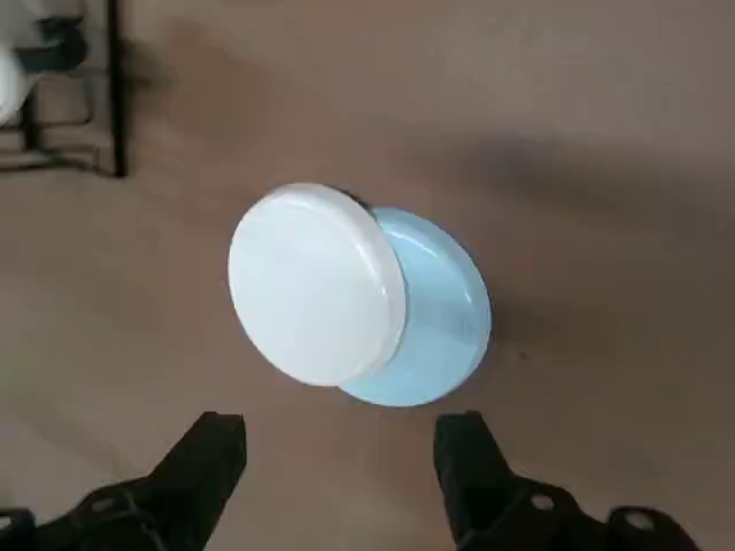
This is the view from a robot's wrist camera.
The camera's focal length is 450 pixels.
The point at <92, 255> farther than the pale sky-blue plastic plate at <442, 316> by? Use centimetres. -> about 16.7 cm
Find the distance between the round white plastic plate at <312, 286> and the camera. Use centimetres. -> about 35.8 cm
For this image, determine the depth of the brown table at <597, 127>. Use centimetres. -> about 28.6 cm
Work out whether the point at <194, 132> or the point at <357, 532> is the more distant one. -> the point at <357, 532>
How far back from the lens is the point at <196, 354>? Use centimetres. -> about 50.0 cm
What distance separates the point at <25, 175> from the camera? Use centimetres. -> about 51.1 cm
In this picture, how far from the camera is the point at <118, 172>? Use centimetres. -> about 44.5 cm
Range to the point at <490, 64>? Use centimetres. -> about 29.8 cm
